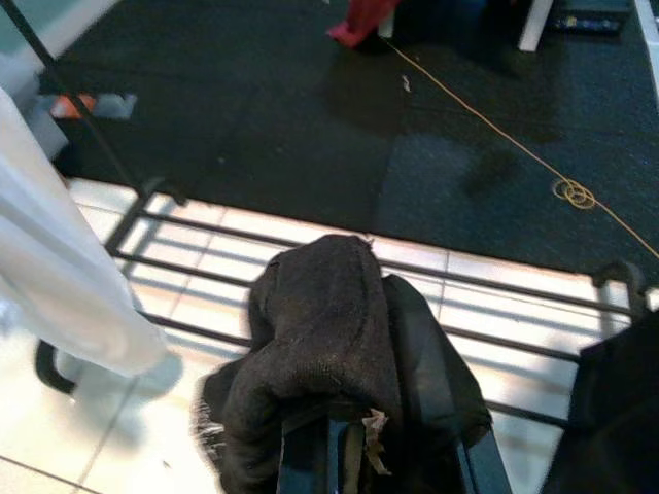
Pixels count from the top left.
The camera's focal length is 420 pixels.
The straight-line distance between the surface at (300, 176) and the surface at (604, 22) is 103 centimeters.
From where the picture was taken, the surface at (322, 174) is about 104 centimeters away.
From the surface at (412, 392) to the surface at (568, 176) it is 109 centimeters.
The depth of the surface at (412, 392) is 7 centimeters.
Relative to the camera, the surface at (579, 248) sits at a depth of 88 centimeters.
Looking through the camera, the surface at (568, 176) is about 98 centimeters away.
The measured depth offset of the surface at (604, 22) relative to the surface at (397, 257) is 31 centimeters.
